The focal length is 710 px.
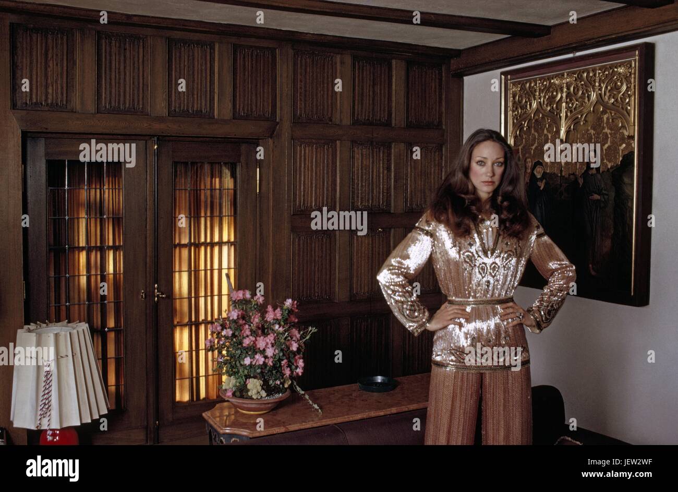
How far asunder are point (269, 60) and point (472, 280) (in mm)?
2658

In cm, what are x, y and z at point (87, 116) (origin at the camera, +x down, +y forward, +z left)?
(-76, 418, 147)

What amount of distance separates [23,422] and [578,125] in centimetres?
342

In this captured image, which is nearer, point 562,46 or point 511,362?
point 511,362

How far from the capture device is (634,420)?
13.4ft

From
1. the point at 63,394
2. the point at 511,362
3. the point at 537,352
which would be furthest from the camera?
the point at 537,352

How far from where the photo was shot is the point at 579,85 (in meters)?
4.34

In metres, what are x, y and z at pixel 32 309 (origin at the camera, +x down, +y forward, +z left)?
(0.37, 4.20, 1.80)

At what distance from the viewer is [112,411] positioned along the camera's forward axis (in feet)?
14.6

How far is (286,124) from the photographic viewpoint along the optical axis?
15.7 ft

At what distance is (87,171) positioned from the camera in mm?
4328

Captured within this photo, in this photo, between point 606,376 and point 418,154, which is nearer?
point 606,376

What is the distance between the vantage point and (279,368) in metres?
3.06

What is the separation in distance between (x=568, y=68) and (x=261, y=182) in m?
2.09

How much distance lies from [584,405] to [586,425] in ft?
0.41

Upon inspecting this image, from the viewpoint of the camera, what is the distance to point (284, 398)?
3057 mm

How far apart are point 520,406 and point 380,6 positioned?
2371mm

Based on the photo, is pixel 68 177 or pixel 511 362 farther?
pixel 68 177

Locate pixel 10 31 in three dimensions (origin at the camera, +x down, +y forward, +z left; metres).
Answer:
(-1.19, 3.97, 1.83)

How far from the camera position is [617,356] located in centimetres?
418

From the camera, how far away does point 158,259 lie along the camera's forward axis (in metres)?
4.53

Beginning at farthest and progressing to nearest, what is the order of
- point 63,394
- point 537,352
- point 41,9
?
point 537,352 > point 41,9 > point 63,394

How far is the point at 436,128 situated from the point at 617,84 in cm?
156
